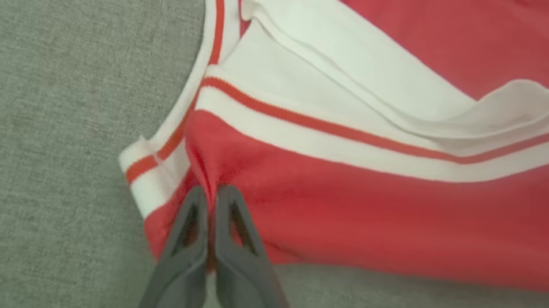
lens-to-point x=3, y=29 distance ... 12.1 centimeters
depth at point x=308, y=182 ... 13.8 centimeters
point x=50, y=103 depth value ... 11.7 centimeters
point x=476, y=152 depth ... 17.9 centimeters
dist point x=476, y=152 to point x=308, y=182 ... 8.5 centimeters
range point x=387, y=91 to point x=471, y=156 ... 4.6 centimeters
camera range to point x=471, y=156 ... 17.8 centimeters
